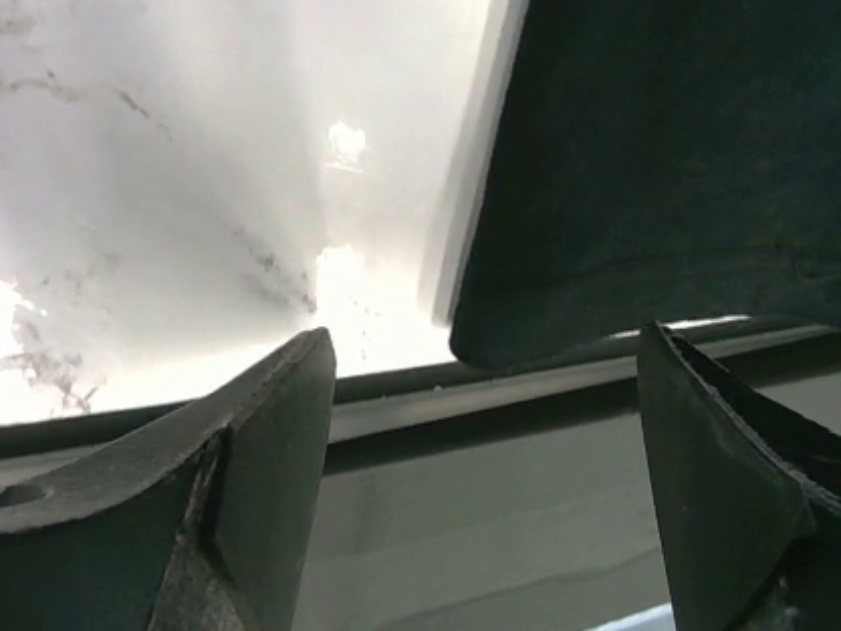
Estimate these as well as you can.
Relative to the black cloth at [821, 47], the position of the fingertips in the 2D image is lower.
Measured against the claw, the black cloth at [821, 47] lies right.
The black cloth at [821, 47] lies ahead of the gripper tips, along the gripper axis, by 5.4 centimetres.
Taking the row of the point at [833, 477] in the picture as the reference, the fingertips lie above it.
